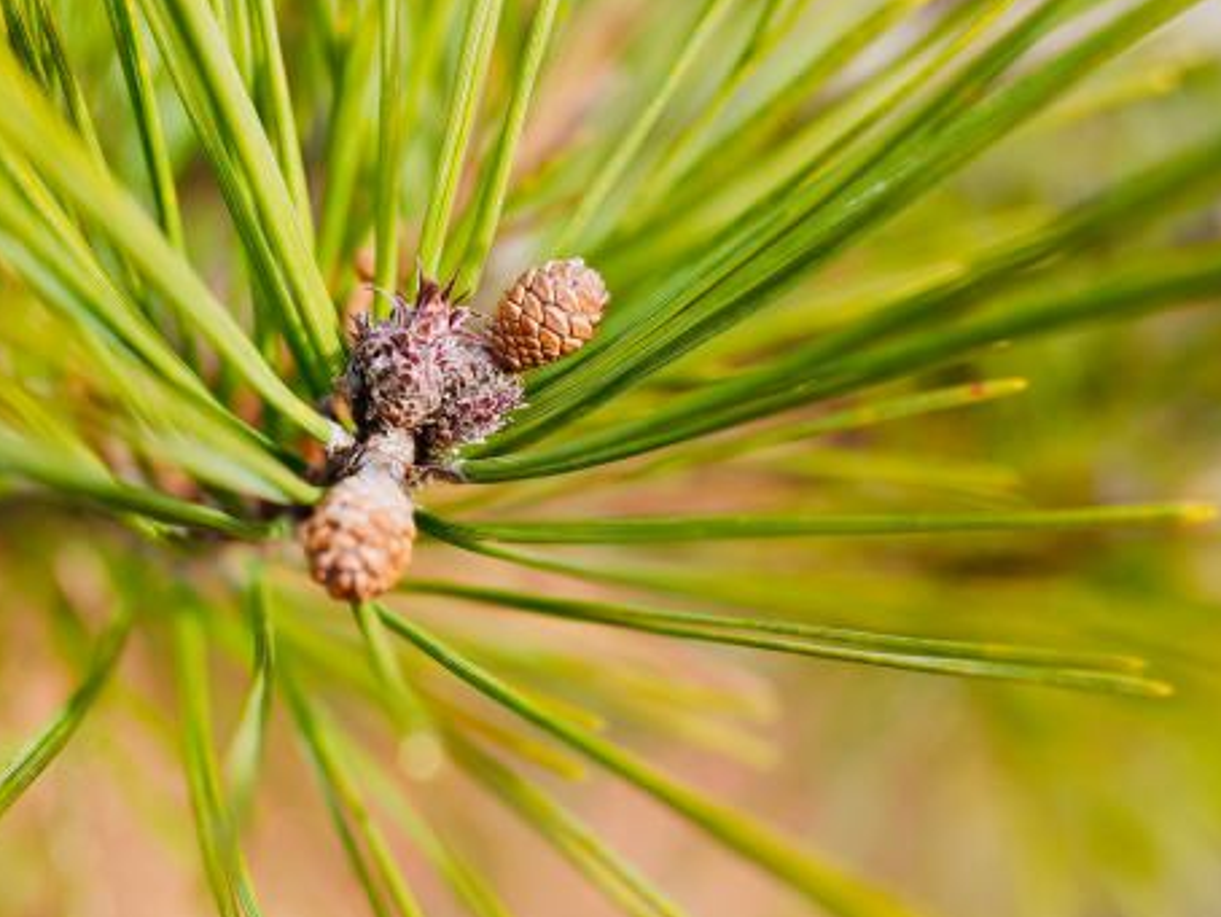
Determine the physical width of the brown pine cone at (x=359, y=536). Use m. 0.009
